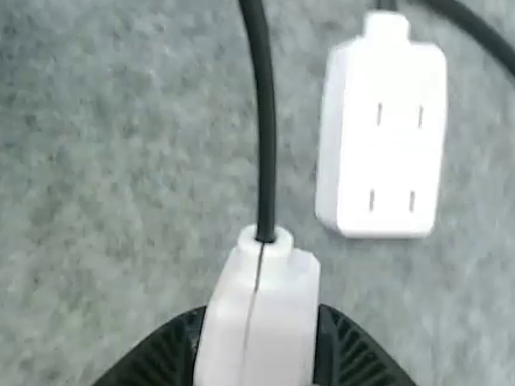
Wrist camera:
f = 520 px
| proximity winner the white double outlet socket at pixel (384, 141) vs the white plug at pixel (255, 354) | The white plug. |
